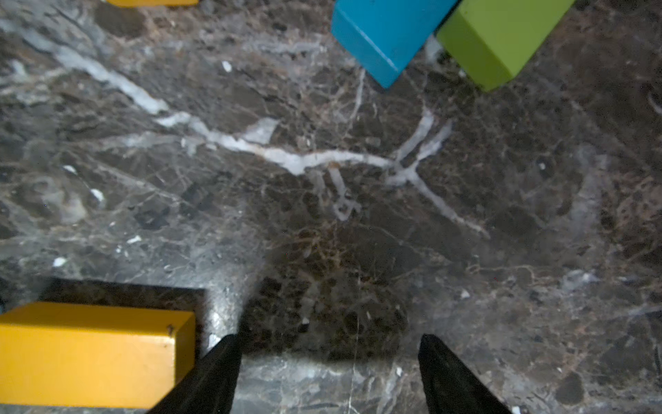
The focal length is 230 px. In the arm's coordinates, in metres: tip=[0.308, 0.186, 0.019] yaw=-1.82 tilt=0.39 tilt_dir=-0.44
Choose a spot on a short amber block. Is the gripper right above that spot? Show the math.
Short amber block: at (89, 355)
Where the gripper would land: (327, 334)
Error right in the image ≈ -0.083 m
Error up in the image ≈ 0.007 m, ignoring height (the point only appears below the landing spot because of the viewpoint)
Image right, in the arm's axes = (cos(yaw), sin(yaw)) = (cos(-1.82), sin(-1.82)) = (-0.247, -0.969)
Image up, in the arm's axes = (-sin(yaw), cos(yaw)) = (0.969, -0.247)
Move = error right × image right + error up × image up = -0.083 × (-0.247, -0.969) + 0.007 × (0.969, -0.247) = (0.027, 0.079) m
Target = tip + move = (0.308, 0.186) + (0.027, 0.079) = (0.335, 0.265) m
Distance to move = √(0.027² + 0.079²) = 0.083 m
Lined up (within 0.02 m)? 0.083 ≥ 0.02, so no
